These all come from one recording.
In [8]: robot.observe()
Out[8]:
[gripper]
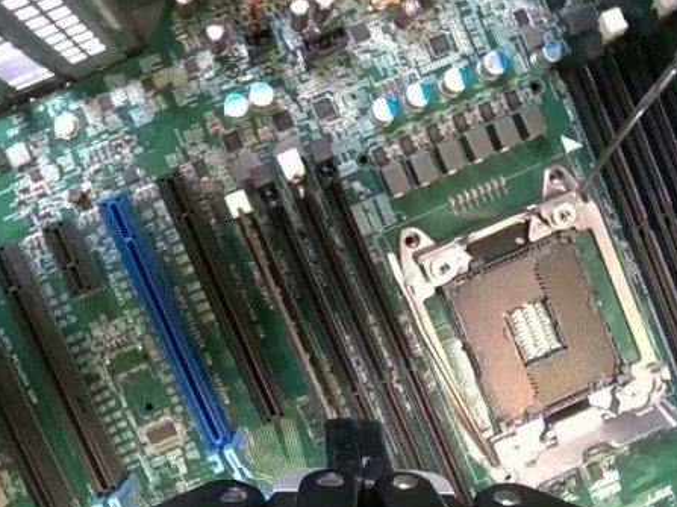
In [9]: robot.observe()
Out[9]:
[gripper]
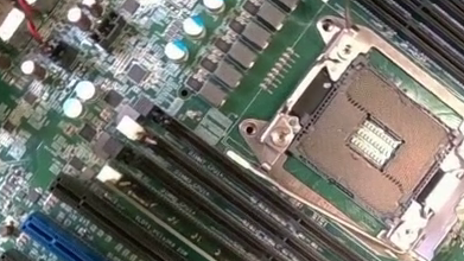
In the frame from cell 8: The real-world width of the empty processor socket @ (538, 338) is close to 4.8 centimetres.
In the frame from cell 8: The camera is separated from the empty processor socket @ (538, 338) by 21.3 centimetres.
